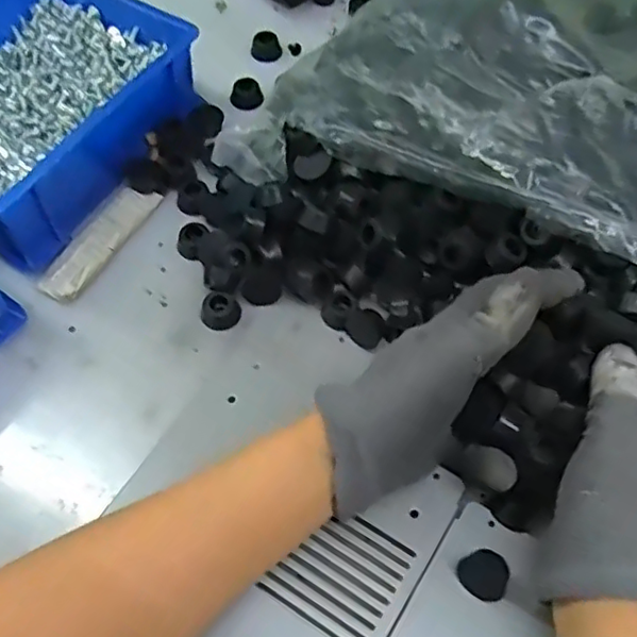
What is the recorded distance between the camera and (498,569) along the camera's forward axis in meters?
0.302

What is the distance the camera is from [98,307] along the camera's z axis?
40.6 centimetres

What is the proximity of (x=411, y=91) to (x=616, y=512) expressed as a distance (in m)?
0.274

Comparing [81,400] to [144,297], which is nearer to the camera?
[81,400]

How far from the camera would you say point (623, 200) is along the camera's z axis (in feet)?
1.244

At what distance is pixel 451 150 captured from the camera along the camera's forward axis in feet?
1.300

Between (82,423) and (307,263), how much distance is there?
0.166 m

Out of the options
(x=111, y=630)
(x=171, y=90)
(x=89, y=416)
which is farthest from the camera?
(x=171, y=90)

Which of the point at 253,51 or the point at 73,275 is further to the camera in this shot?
the point at 253,51

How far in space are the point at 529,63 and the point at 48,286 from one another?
12.82 inches

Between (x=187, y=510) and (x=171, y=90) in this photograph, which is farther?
(x=171, y=90)

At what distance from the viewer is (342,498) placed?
11.43 inches

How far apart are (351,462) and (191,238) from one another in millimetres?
207

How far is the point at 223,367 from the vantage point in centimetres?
38.1

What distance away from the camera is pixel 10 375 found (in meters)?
0.379

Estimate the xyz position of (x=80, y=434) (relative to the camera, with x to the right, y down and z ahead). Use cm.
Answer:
(-13.7, 6.7, 36.4)

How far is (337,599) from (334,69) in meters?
0.327

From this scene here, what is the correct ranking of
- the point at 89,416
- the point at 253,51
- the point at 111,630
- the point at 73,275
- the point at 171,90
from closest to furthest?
the point at 111,630, the point at 89,416, the point at 73,275, the point at 171,90, the point at 253,51

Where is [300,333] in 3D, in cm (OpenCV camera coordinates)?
(-1.1, 1.0, 39.9)

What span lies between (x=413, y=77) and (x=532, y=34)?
0.244ft

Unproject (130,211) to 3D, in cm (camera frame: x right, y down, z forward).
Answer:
(-12.8, -7.2, 44.2)

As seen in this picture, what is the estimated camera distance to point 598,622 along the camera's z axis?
0.257m

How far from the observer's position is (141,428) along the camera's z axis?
362 millimetres
